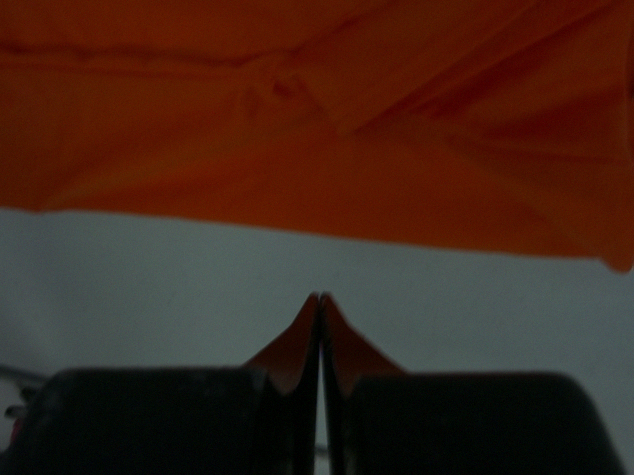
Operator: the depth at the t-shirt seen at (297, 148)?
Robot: 246 mm
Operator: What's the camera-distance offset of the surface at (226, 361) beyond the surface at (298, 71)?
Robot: 187 mm
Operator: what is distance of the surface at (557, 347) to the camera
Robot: 270 mm
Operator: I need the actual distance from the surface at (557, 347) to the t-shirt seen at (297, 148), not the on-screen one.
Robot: 225 mm
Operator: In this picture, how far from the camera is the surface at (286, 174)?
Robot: 257 mm
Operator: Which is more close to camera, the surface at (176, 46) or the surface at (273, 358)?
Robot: the surface at (273, 358)
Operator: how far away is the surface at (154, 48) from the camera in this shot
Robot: 238 mm
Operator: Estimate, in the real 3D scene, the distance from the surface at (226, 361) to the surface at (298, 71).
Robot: 288 mm
